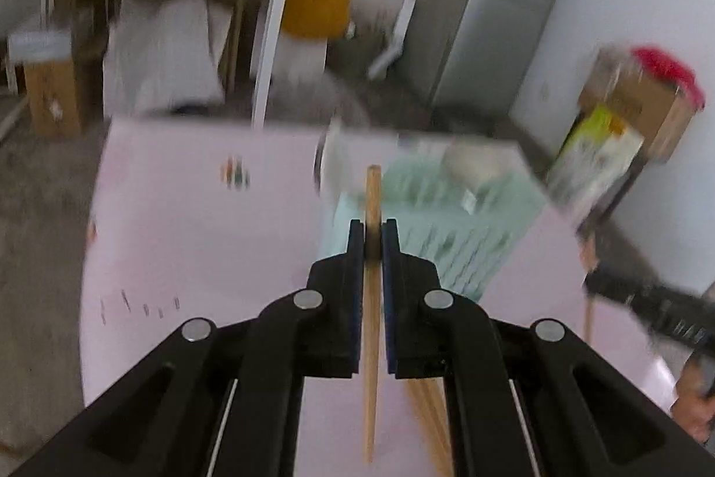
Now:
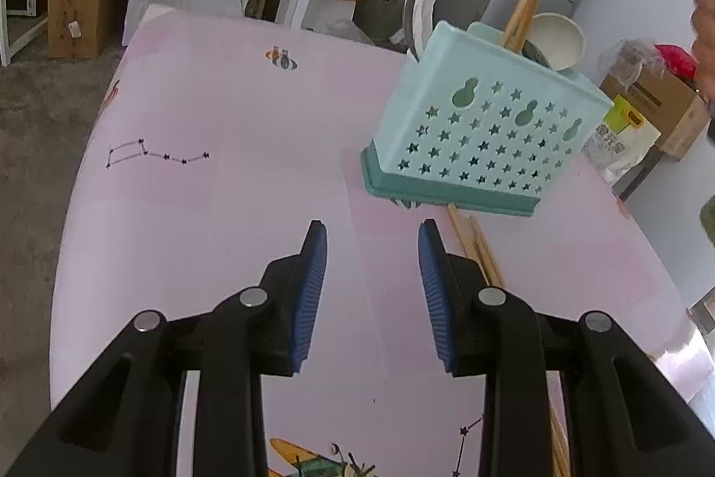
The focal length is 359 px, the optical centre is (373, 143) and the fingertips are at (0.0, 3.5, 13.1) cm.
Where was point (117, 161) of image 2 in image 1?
[108, 313]
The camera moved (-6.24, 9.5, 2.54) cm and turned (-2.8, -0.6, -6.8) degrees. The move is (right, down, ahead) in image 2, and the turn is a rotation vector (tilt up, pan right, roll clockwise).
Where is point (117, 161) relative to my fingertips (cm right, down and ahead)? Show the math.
Same point in image 1: (108, 313)
Lens distortion: too large to triangulate
Estimated depth ≈ 20.2 cm
Right of the camera ≈ -17.8 cm
Down from the camera ≈ 1.3 cm
From the fingertips = (right, down, depth) − fingertips = (-17.8, 1.3, 20.2) − (0.0, 3.5, 13.1) = (-17.8, -2.2, 7.1) cm
If I closed now, would that point be between the fingertips? no
